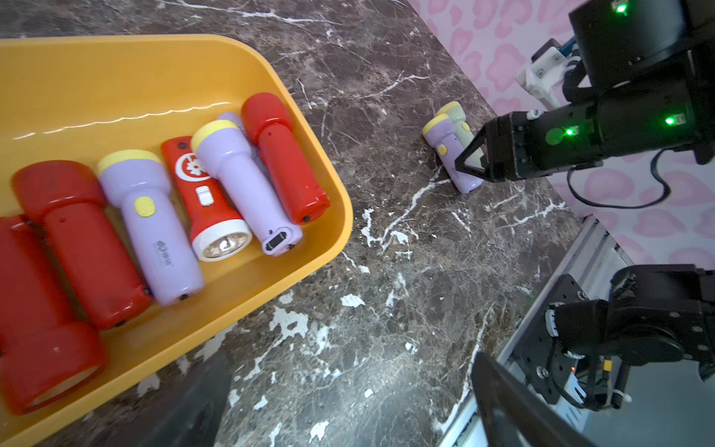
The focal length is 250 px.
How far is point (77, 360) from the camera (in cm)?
15.6
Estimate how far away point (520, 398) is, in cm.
6.9
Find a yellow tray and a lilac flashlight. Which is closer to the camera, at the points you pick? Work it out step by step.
Yellow tray: pixel (95, 97), depth ≈ 22.9 cm
Lilac flashlight: pixel (135, 182), depth ≈ 20.0 cm
Depths: 20.0 < 22.9
Closer to the camera: lilac flashlight
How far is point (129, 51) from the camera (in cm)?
21.9
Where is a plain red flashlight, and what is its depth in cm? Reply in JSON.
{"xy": [53, 357], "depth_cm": 15.1}
